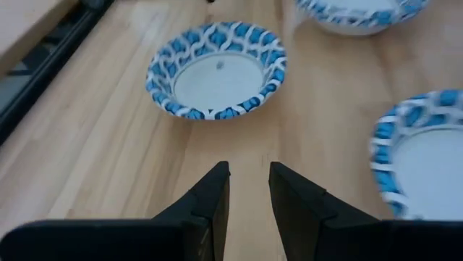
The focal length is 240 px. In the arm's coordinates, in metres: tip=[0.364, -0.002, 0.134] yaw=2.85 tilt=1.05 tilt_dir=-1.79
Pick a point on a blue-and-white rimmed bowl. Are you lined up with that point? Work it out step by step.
Blue-and-white rimmed bowl: at (218, 67)
Going straight down, the gripper lands at: (264, 248)
Gap right in the image ≈ -0.049 m
Gap up in the image ≈ 0.245 m
Image right, in the arm's axes = (cos(yaw), sin(yaw)) = (cos(2.85), sin(2.85)) = (-0.958, 0.287)
Image up, in the arm's axes = (-sin(yaw), cos(yaw)) = (-0.287, -0.958)
Move = gap right × image right + gap up × image up = -0.049 × (-0.958, 0.287) + 0.245 × (-0.287, -0.958) = (-0.023, -0.249) m
Target = tip + move = (0.364, -0.002) + (-0.023, -0.249) = (0.341, -0.251) m
Distance to move = √((-0.023)² + (-0.249)²) = 0.250 m
Lined up (within 0.02 m)? 0.250 ≥ 0.02, so no
